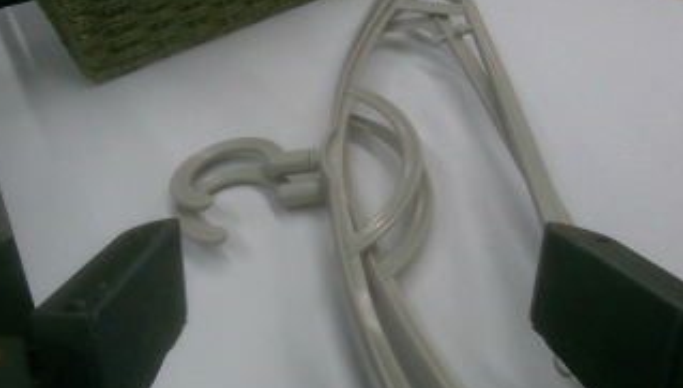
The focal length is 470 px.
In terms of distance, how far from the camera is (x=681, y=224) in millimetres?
237

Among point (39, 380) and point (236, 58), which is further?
point (236, 58)

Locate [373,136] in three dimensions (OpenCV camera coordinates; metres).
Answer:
(0.019, -0.035, 0.283)

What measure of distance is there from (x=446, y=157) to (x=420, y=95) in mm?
60

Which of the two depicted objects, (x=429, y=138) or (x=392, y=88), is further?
(x=392, y=88)

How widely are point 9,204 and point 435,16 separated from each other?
0.30 meters

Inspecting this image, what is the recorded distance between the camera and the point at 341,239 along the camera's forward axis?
21.5 centimetres

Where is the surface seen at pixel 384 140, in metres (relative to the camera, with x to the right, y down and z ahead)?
(0.025, -0.032, 0.279)

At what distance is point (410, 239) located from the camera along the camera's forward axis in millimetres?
226

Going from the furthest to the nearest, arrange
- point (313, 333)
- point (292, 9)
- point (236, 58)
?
point (292, 9) > point (236, 58) > point (313, 333)

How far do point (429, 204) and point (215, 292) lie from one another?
0.11 m

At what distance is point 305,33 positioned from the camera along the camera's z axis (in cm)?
37.1

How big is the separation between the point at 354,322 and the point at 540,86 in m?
0.21

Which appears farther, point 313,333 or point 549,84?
point 549,84

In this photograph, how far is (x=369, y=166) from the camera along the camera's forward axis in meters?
0.27

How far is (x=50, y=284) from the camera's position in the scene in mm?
221

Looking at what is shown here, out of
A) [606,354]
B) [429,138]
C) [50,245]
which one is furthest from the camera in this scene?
[429,138]

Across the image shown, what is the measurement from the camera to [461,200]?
25.2 cm

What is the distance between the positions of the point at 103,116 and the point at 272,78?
11.8 cm

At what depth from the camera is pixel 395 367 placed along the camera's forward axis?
7.13 inches

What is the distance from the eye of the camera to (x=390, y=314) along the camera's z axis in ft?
0.66

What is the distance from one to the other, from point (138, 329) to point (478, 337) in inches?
6.28

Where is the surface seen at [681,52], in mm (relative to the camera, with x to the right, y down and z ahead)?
(236, -98, 339)
